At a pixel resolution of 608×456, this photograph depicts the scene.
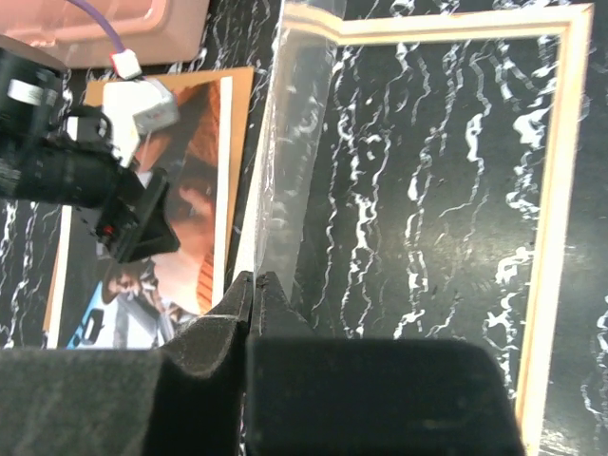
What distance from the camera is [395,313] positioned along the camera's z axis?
453 mm

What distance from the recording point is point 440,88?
0.476 m

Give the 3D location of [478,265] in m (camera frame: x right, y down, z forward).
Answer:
(0.179, 0.039, 0.435)

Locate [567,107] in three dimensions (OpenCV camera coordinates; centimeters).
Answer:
(26.5, -12.1, 43.1)

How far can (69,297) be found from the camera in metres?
0.597

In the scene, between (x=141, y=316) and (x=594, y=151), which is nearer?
(x=594, y=151)

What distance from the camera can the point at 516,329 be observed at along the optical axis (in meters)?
0.415

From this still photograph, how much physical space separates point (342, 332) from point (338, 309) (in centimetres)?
2.7

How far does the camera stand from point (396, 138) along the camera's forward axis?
1.583 ft

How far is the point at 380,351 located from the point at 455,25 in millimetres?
533

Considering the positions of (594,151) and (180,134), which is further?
(180,134)

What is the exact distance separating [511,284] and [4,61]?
471mm

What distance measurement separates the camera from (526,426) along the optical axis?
1.311ft

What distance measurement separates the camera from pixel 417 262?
45.4cm

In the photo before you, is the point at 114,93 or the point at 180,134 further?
the point at 180,134

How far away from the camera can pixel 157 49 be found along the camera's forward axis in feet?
1.826

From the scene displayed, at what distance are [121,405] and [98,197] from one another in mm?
370
